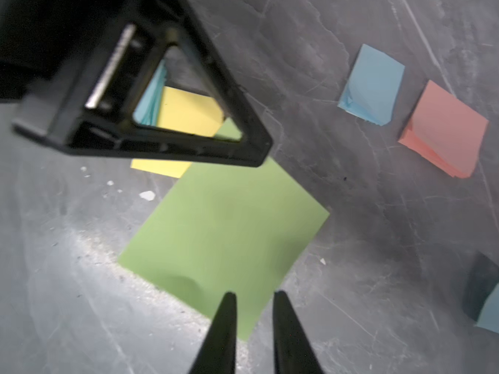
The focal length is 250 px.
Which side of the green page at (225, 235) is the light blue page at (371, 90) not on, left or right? left
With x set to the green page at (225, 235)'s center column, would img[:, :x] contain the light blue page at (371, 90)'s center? no
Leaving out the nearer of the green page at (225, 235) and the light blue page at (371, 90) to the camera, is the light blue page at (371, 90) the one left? yes
